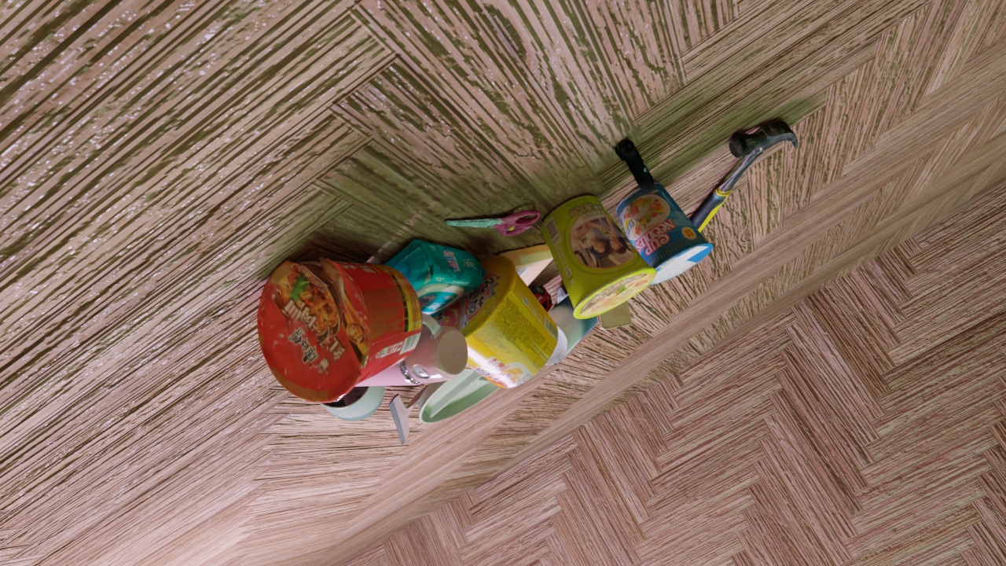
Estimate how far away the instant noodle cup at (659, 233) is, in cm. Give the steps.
Edges: (638, 189), (682, 273)
Real size across the line of sight ≈ 12.5 cm
Size in the image = √((682 - 638)² + (273 - 189)²) = 95 px
Focal length ≈ 720 px
Distance from the camera = focal length · real size / size in the image = 720 · 12.5 / 95 = 94.7 cm
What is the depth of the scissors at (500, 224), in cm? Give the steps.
Edges: (445, 224), (540, 212)
Real size across the line of sight ≈ 10.6 cm
Size in the image = √((540 - 445)² + (224 - 212)²) = 96 px
Distance from the camera = focal length · real size / size in the image = 720 · 10.6 / 96 = 79.5 cm
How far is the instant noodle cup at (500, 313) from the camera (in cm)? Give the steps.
Edges: (481, 261), (555, 363)
Real size across the line of sight ≈ 15.2 cm
Size in the image = √((555 - 481)² + (363 - 261)²) = 126 px
Distance from the camera = focal length · real size / size in the image = 720 · 15.2 / 126 = 86.9 cm
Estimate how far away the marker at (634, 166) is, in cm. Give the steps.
Edges: (620, 141), (651, 188)
Real size across the line of sight ≈ 6.7 cm
Size in the image = √((651 - 620)² + (188 - 141)²) = 56 px
Distance from the camera = focal length · real size / size in the image = 720 · 6.7 / 56 = 86.1 cm
